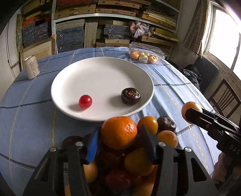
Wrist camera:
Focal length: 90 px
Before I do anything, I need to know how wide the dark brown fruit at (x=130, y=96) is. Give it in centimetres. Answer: 4.0 cm.
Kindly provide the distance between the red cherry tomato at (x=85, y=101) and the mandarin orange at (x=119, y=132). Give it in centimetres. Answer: 9.7 cm.
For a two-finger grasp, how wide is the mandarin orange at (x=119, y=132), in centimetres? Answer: 4.3 cm.
